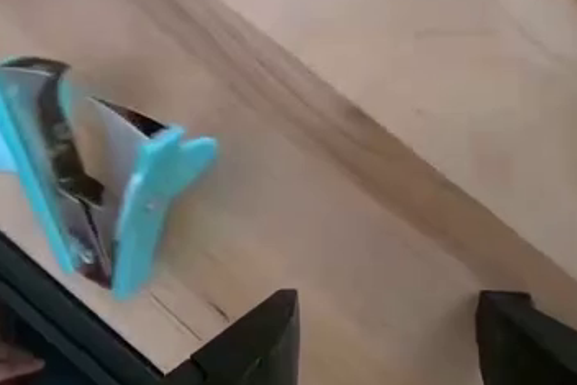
**Does the extended centerline of the gripper come within 0.05 metres of the teal staple remover at column 81, row 169?**
No.

**What's the along-axis gap between the gripper tips and the teal staple remover at column 81, row 169? (Unit: m) Reply in plain English.**
The approach-axis offset between the TCP and the teal staple remover at column 81, row 169 is 0.020 metres.

